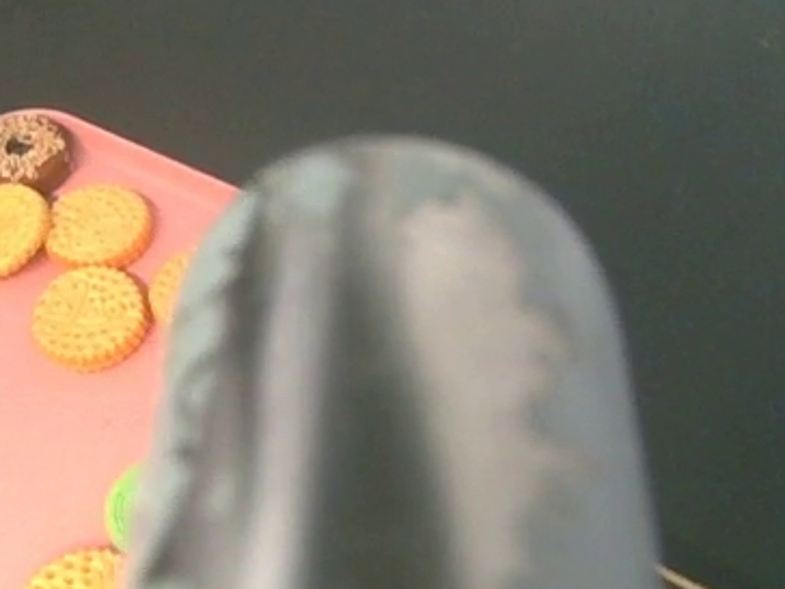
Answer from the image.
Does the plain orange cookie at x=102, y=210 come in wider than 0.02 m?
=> Yes.
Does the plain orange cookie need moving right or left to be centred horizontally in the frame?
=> Right.
